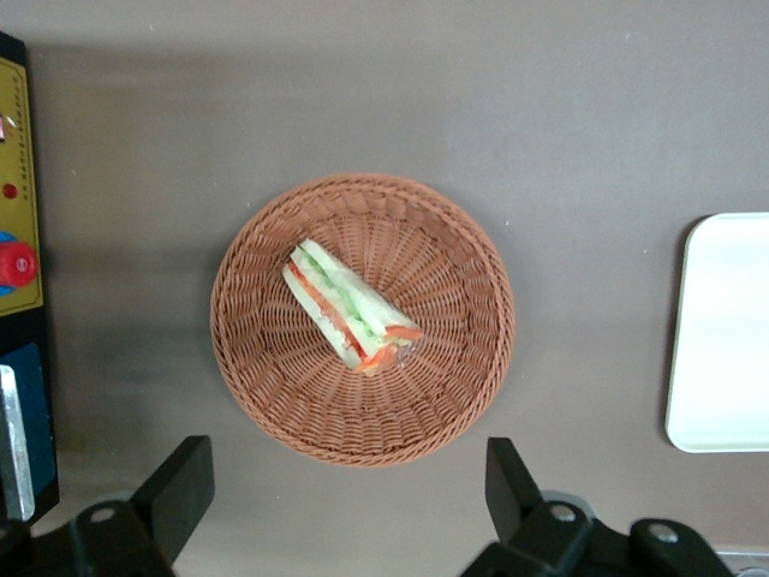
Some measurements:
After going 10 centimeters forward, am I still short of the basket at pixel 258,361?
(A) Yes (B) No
A
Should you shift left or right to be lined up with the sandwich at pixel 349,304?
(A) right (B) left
B
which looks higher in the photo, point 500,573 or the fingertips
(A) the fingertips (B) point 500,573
A
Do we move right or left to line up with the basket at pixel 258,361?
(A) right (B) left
B
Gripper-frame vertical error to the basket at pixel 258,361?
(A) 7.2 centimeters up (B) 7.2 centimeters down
B
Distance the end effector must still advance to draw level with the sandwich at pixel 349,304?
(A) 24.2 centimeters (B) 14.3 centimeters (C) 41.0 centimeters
A
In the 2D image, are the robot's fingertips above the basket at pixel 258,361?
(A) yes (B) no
B
